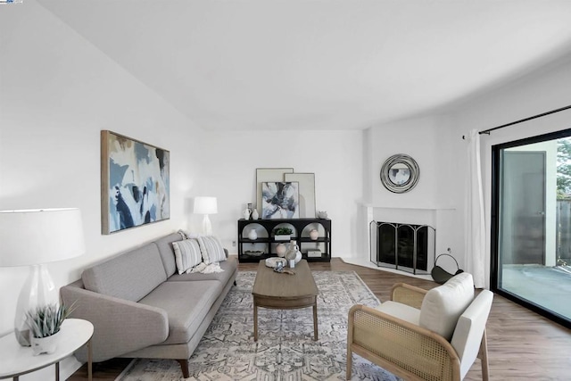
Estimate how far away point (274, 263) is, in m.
3.186
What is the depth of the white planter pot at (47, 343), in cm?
125.8
